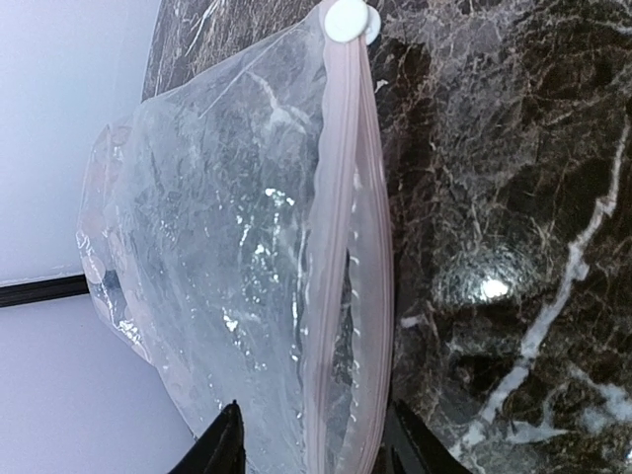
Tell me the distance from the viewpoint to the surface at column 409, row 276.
108 mm
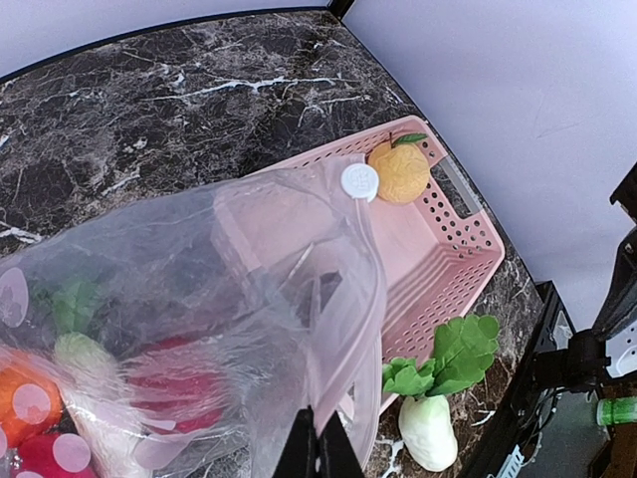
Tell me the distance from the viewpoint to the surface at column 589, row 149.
424 mm
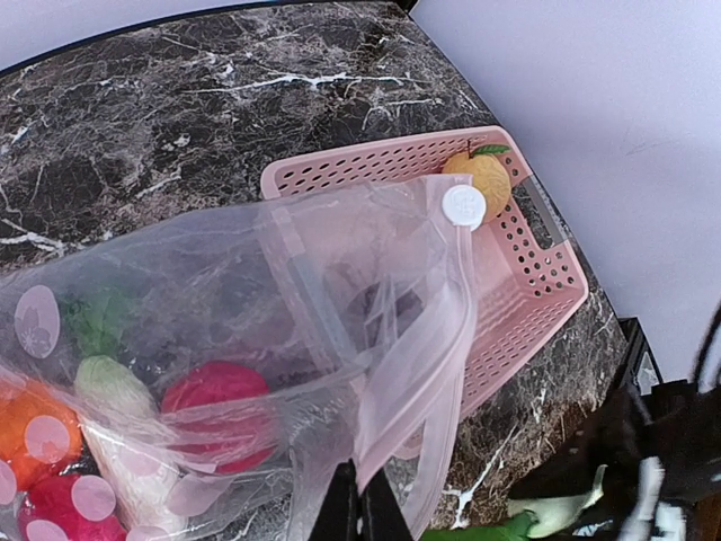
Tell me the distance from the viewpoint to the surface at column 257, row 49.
381 mm
